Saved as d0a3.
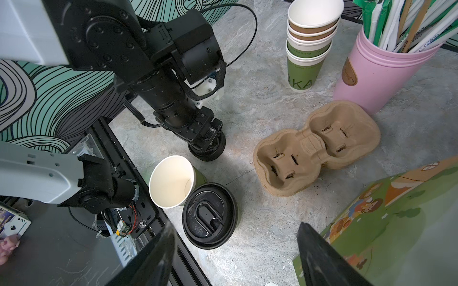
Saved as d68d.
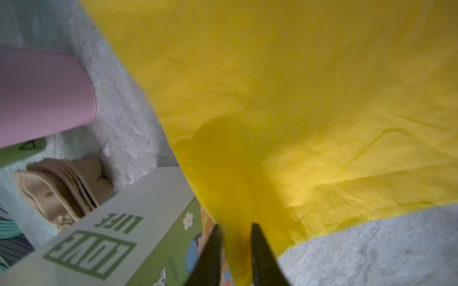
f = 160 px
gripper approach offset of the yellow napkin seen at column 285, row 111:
7 cm
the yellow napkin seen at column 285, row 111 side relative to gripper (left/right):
Right
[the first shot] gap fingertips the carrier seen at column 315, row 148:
23 cm
